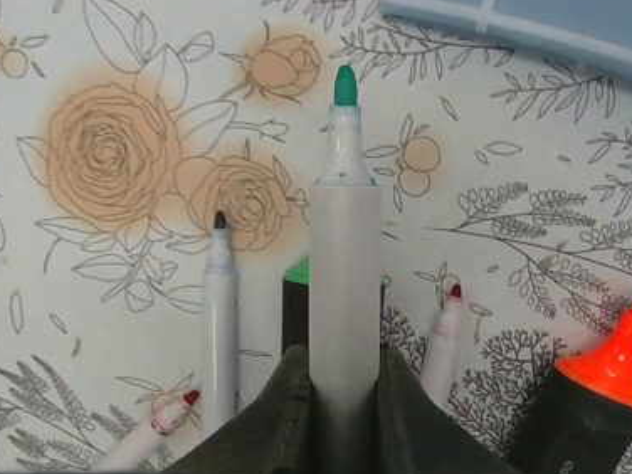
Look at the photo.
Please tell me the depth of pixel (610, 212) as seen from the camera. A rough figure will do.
The camera sees pixel (610, 212) at a depth of 17 centimeters.
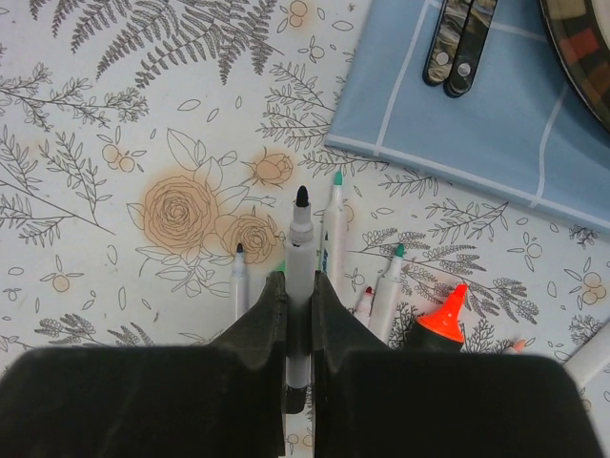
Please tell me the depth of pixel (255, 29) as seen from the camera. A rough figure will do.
The camera sees pixel (255, 29) at a depth of 19 centimeters.
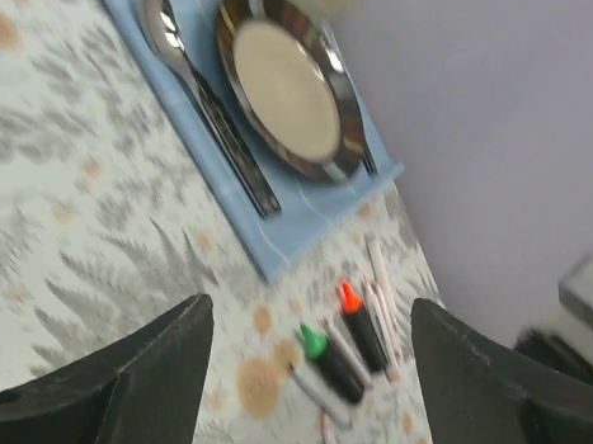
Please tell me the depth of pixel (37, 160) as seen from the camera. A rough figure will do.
The camera sees pixel (37, 160) at a depth of 31 centimeters.
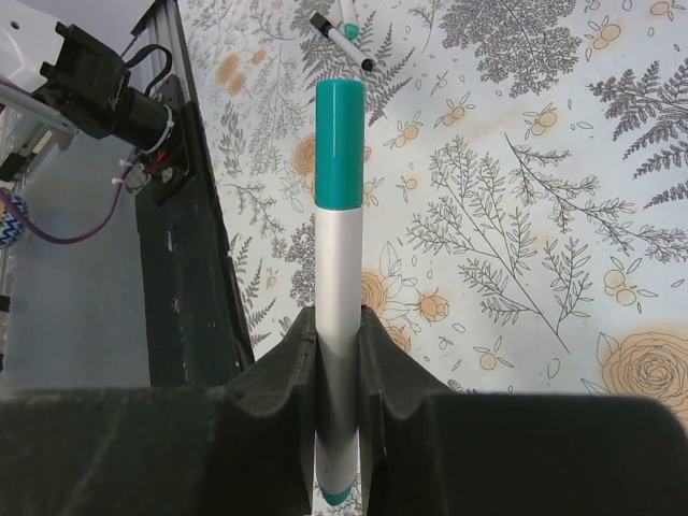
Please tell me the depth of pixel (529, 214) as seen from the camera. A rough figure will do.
The camera sees pixel (529, 214) at a depth of 24 centimeters.
